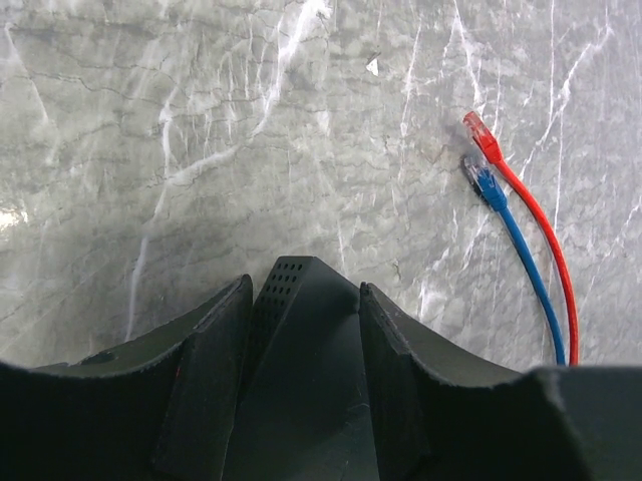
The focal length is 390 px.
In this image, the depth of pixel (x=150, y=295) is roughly 134 mm.
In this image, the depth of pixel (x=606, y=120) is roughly 388 mm.
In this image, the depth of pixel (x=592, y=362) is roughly 347 mm.
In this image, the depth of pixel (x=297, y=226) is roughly 169 mm.
